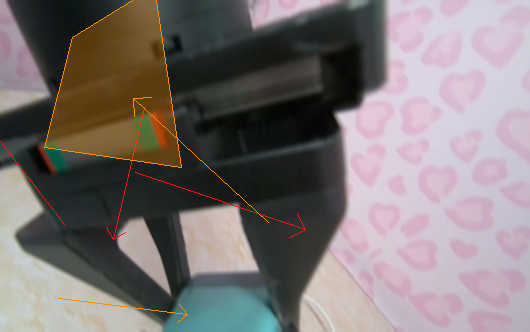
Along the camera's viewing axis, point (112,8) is 2.1 in out.
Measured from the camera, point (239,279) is 4.6 in away.
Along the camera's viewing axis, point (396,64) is 23.7 in out.
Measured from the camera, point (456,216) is 22.4 in away.
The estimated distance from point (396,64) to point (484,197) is 10.5 in.
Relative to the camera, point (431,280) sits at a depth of 23.3 in.
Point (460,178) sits 22.1 in from the camera.
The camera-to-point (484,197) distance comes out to 21.6 in.
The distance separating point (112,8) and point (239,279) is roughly 3.9 in.
